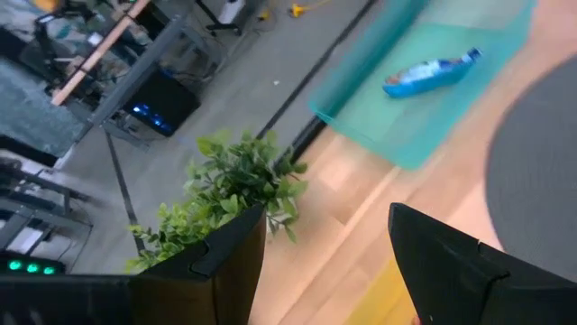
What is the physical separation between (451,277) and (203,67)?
3.54 meters

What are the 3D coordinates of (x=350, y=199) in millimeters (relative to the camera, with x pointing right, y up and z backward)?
(81, -46, -401)

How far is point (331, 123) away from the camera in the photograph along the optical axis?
0.43 metres

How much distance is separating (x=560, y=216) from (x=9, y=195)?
3655 millimetres

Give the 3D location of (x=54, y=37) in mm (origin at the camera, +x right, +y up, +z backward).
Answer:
(-2501, 1351, -3054)

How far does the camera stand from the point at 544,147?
0.30m

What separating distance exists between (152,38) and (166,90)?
0.58 meters

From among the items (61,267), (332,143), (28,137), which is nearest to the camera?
(332,143)

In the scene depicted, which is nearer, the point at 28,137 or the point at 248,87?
the point at 248,87

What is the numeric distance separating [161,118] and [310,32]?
1612 millimetres

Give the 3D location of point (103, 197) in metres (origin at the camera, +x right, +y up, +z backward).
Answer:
(-2.024, -0.343, -3.120)

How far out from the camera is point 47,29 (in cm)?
300.6

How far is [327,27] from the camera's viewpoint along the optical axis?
7.601ft

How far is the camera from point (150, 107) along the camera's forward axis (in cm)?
272.2

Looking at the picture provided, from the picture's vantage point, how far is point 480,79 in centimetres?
35.0

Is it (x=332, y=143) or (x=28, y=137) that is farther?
(x=28, y=137)

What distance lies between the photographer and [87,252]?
270.3 centimetres

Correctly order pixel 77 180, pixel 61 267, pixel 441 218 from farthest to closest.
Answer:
pixel 77 180, pixel 61 267, pixel 441 218

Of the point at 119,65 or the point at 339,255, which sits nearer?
the point at 339,255

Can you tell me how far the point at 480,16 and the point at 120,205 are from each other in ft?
10.27

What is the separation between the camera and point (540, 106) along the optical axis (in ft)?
1.06

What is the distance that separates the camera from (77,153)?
173.54 inches

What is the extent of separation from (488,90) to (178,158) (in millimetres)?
2578
